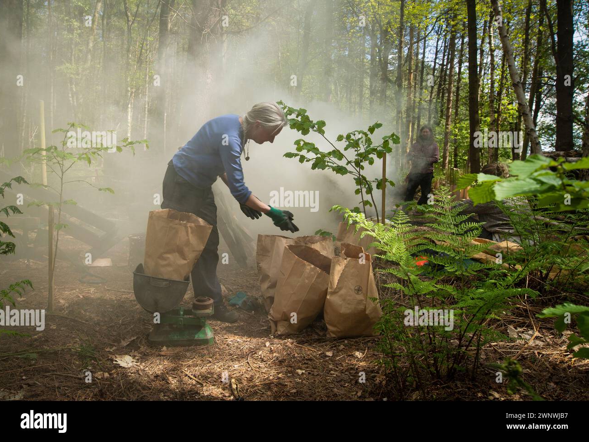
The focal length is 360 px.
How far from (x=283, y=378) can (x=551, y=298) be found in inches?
81.4

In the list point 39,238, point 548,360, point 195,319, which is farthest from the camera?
point 39,238

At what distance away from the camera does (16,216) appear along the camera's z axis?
16.5 ft

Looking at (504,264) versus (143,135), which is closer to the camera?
(504,264)

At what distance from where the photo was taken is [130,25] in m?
18.7

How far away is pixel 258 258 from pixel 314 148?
3.76 feet

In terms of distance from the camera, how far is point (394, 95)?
2207cm

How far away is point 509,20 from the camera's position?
39.6ft

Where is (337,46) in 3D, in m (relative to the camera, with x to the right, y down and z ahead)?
(2.34, -9.49, 19.77)

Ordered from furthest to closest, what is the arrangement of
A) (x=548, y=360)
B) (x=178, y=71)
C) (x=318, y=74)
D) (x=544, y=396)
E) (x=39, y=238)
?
(x=318, y=74) > (x=178, y=71) > (x=39, y=238) > (x=548, y=360) > (x=544, y=396)

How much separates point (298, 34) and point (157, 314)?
59.4ft

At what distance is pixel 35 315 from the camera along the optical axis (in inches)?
107

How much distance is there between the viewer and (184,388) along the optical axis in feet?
6.56

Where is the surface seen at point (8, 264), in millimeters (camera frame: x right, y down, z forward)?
(-3385, 517, 4295)

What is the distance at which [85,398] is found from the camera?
6.01 ft

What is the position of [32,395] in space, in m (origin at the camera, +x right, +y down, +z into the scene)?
(-1.30, 0.86, 1.79)

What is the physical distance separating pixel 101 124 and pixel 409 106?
567 inches

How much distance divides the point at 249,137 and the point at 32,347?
6.79 feet

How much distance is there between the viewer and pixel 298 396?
191 cm

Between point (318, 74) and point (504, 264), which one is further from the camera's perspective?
point (318, 74)

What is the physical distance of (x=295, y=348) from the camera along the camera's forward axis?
8.23 ft

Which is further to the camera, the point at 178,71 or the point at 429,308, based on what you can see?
the point at 178,71

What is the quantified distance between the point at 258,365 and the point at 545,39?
15.0m
